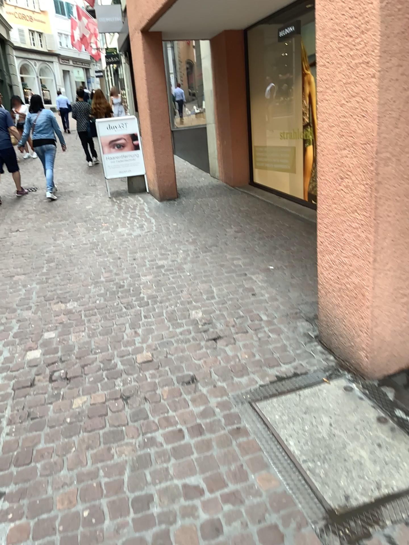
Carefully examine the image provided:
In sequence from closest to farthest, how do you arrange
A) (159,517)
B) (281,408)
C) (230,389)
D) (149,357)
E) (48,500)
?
(159,517) → (48,500) → (281,408) → (230,389) → (149,357)

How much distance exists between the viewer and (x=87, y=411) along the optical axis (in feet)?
7.79

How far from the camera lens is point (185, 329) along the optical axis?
10.1ft

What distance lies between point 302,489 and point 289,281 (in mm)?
2010

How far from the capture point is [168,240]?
15.6 ft

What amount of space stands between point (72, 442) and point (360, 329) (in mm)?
1597

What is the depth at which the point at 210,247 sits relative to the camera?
4500 millimetres

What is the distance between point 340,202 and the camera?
239 cm

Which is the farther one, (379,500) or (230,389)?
(230,389)

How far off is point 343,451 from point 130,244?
3.25m

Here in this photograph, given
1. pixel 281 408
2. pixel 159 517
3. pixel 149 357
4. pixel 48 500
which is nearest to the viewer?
pixel 159 517

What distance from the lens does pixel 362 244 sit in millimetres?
2342

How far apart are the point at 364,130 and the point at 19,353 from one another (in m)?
2.45

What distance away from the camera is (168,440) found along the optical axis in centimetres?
214

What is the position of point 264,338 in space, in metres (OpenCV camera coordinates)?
(0.39, 0.46, 2.91)

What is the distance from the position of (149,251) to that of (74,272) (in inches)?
30.0

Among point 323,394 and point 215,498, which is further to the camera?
point 323,394

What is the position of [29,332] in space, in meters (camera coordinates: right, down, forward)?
(-1.23, 0.47, 3.21)

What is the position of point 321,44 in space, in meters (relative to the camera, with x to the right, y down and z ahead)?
(0.61, -1.14, 2.32)

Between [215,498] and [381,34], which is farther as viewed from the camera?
[381,34]

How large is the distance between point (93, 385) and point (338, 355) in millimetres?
1423

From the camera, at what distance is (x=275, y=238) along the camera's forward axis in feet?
15.1

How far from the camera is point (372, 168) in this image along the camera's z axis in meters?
2.18
